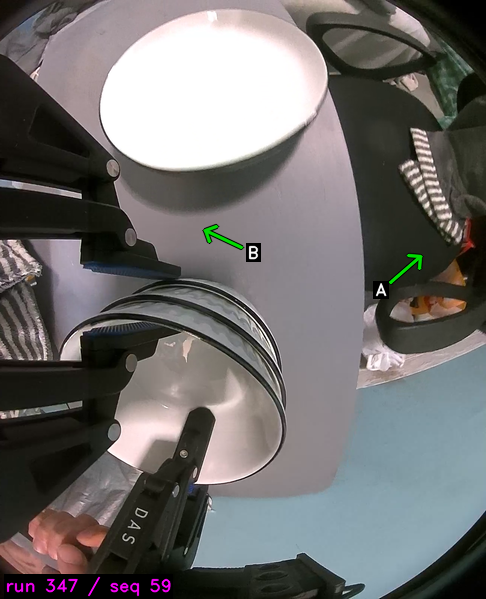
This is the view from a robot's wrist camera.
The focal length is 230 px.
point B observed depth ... 0.178 meters.
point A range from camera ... 0.343 meters.
